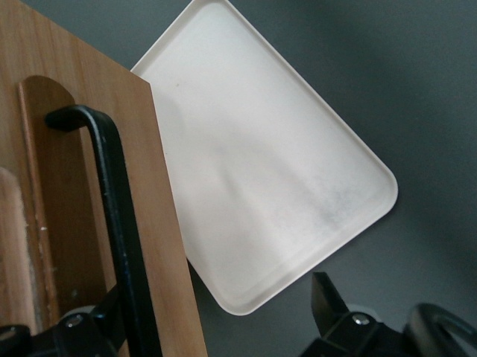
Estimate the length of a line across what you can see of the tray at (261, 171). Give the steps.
True size ≈ 38.5 cm
Opposite edges: (138, 62), (324, 258)
Apparent size = √((324 − 138)² + (258 − 62)²) = 270 px
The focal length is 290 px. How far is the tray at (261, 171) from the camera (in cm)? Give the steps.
Distance = focal length × true size ÷ apparent size = 290 × 38.5 ÷ 270 = 41.4 cm
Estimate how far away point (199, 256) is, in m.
0.399
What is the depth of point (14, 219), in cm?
12.3
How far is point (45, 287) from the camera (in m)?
0.123
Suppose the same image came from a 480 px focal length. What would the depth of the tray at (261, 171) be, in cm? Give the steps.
Distance = focal length × true size ÷ apparent size = 480 × 38.5 ÷ 270 = 68.4 cm
